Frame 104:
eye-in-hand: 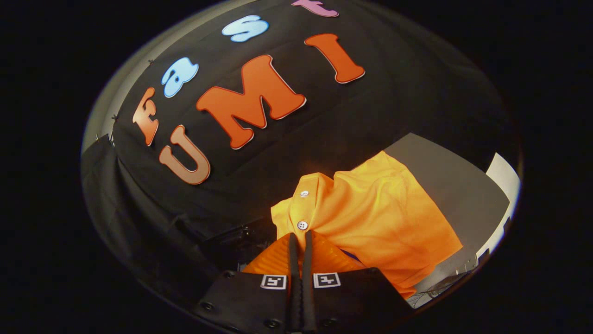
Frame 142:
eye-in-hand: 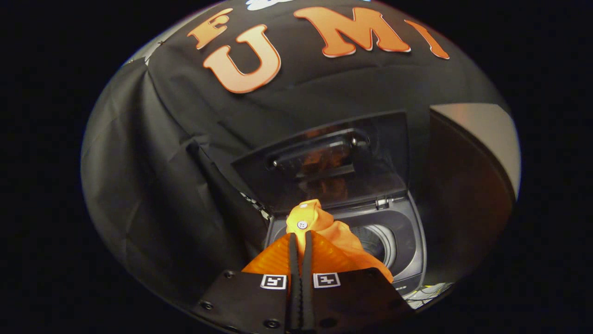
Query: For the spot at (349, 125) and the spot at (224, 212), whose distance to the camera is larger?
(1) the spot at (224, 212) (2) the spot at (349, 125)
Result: 1
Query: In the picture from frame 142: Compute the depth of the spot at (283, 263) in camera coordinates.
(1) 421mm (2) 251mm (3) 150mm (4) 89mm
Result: 4
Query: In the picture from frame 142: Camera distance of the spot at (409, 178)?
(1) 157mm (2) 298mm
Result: 2
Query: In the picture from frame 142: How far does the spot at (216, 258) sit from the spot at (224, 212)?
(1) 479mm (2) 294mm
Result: 2
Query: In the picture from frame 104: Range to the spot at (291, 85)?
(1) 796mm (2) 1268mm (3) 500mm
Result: 3
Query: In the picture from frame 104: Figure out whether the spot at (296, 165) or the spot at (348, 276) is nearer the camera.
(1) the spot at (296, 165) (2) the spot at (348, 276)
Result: 2
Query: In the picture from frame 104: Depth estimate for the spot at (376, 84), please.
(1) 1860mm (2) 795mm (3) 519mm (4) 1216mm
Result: 3
